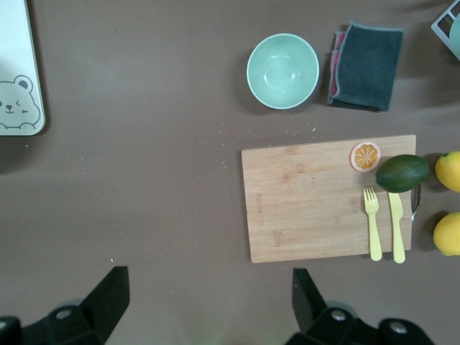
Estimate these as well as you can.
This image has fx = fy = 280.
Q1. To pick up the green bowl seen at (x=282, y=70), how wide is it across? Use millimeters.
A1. around 120 millimeters

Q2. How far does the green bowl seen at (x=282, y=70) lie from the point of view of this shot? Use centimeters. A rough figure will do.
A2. around 49 centimeters

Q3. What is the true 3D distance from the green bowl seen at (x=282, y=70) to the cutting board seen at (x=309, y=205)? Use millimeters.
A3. around 259 millimeters

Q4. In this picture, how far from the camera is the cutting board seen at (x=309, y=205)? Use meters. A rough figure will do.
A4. around 0.55 meters

